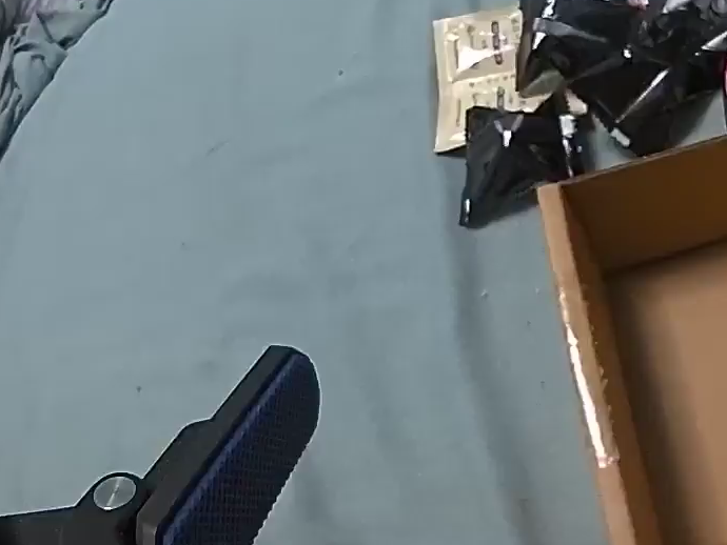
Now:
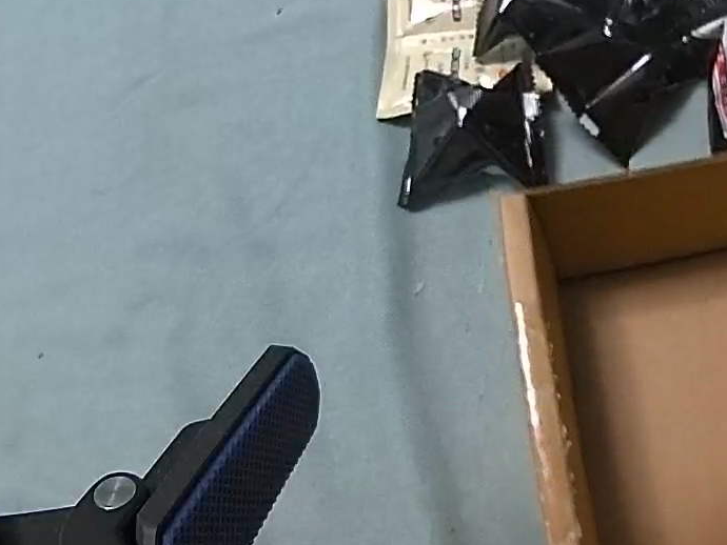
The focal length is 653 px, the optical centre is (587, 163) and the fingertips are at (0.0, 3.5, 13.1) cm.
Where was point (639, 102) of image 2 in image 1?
[663, 114]
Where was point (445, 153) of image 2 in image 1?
[496, 174]
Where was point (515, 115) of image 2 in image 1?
[554, 134]
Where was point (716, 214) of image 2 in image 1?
out of view
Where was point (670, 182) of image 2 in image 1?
[685, 163]
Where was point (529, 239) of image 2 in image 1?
[565, 223]
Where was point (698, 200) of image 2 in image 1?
[715, 182]
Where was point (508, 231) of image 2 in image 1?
[547, 221]
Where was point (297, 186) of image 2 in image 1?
[371, 224]
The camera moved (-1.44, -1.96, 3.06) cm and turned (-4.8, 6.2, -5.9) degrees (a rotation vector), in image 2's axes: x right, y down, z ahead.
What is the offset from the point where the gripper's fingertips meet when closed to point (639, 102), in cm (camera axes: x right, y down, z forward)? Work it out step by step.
In image 1: (663, 114)
Lens distortion: small
With the camera's turn undone = (663, 114) rotated by (4.8, -6.2, 5.9) degrees = (600, 64)
Disparity in x = 600 - 639 = -39 px
Pixels from centre = 600 - 587 = 13 px
Depth = (focal length * move right - pixels from centre * move ahead) / disparity = (653 * (-1.44) - 13 * 3.06) / (-39) = (-940.32 - 39.78) / (-39) = -980.1 / (-39) = 25.1 cm
Right of the camera = (x - centre x) * depth / focal length = (639 - 587) * 25.1 / 653 = 2.0 cm
Down from the camera = (y - centre y) * depth / focal length = (102 - 163) * 25.1 / 653 = -2.3 cm
From the fingertips = (right, down, depth) - fingertips = (2.0, -2.3, 25.1) - (0.0, 3.5, 13.1) = (2.0, -5.8, 12.0) cm
If I closed now, would that point be between the fingertips? no
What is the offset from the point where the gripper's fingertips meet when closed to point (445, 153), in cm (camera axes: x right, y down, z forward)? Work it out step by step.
In image 1: (496, 174)
Lens distortion: small
With the camera's turn undone = (496, 174) rotated by (4.8, -6.2, 5.9) degrees = (424, 106)
Disparity in y = 106 - 153 = -47 px
Pixels from centre = 106 - 163 = -57 px
Depth = (focal length * move down - pixels from centre * move ahead) / disparity = (653 * (-1.96) - (-57) * 3.06) / (-47) = (-1279.88 - (-174.42)) / (-47) = -1105.46 / (-47) = 23.5 cm
Right of the camera = (x - centre x) * depth / focal length = (445 - 587) * 23.5 / 653 = -5.1 cm
Down from the camera = (y - centre y) * depth / focal length = (153 - 163) * 23.5 / 653 = -0.4 cm
From the fingertips = (right, down, depth) - fingertips = (-5.1, -0.4, 23.5) - (0.0, 3.5, 13.1) = (-5.1, -3.9, 10.4) cm
If I closed now, would that point be between the fingertips? no
